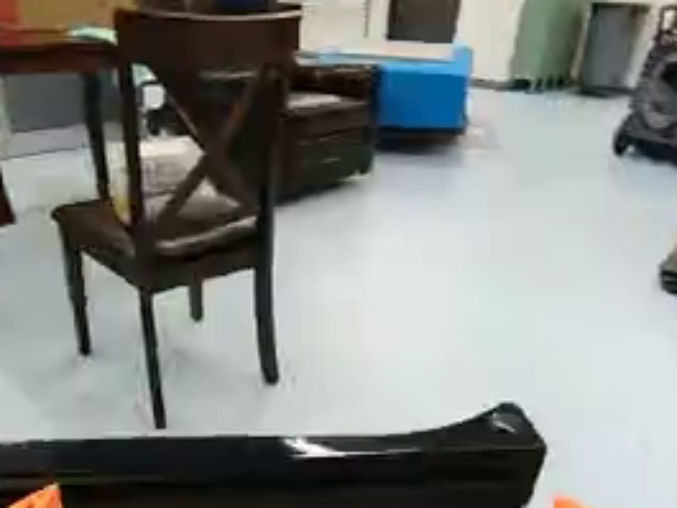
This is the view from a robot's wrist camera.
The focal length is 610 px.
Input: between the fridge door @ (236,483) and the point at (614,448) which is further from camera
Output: Comparing the point at (614,448) and the fridge door @ (236,483), the more distant object is the point at (614,448).
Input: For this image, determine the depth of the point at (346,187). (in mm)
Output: The distance from the camera to the point at (346,187) is 3499 millimeters.
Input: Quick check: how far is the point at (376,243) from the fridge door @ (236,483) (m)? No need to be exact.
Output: The distance of the point at (376,243) from the fridge door @ (236,483) is about 2.54 meters.
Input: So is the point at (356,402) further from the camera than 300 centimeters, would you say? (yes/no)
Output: No
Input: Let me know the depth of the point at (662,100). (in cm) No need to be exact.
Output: The z-distance from the camera to the point at (662,100) is 433 centimeters.
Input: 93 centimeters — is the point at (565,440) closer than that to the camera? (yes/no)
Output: No
